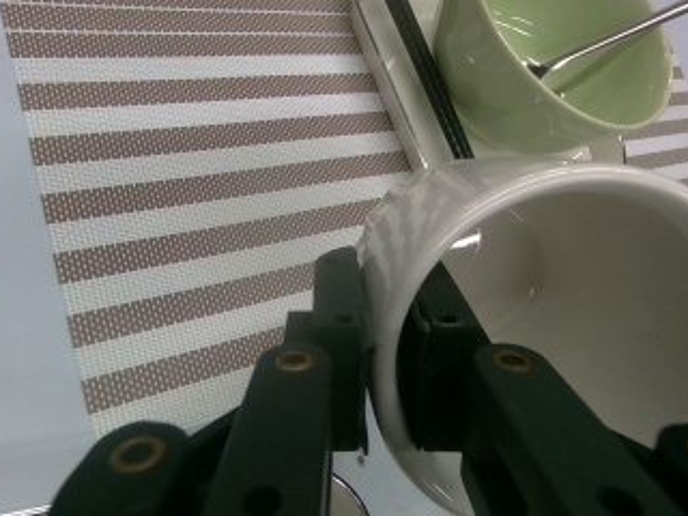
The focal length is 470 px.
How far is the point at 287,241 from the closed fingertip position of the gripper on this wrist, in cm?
9.0

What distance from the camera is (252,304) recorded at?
7.25 inches

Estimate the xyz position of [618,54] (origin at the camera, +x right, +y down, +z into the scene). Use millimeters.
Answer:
(148, -110, 254)

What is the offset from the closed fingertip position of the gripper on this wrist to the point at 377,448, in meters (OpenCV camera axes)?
(0.007, 0.069, 0.075)

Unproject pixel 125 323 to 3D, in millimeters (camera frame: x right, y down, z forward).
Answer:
(-78, 23, 164)

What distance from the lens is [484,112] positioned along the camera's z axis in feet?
0.711

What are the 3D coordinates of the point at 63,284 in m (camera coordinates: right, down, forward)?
(-0.098, 0.009, 0.159)

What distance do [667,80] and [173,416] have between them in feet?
0.876

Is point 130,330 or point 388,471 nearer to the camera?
point 130,330

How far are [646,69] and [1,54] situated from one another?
29.2 cm

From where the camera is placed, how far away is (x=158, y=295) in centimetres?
17.1

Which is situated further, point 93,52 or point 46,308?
point 93,52

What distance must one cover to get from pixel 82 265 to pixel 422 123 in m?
0.163

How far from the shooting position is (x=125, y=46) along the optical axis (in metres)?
0.191

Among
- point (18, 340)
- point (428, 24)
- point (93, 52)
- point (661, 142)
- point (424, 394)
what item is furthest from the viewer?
point (661, 142)

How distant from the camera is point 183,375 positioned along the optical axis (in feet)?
0.548

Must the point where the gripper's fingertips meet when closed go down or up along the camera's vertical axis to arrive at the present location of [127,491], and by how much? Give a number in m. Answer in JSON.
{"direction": "down", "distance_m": 0.019}

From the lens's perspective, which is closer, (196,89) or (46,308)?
(46,308)

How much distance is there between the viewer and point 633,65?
24.6 cm

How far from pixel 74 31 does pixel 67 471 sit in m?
0.166

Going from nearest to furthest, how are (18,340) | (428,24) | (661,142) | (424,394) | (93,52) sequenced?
(424,394) → (18,340) → (93,52) → (428,24) → (661,142)

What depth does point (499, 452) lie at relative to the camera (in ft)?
0.212

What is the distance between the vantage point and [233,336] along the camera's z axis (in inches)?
7.01

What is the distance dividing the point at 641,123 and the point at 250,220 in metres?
0.174

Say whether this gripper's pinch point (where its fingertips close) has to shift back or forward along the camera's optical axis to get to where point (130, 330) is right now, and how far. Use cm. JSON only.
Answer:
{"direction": "forward", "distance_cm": 5.0}

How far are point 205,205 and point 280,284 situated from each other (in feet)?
0.145

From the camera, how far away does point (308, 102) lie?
221mm
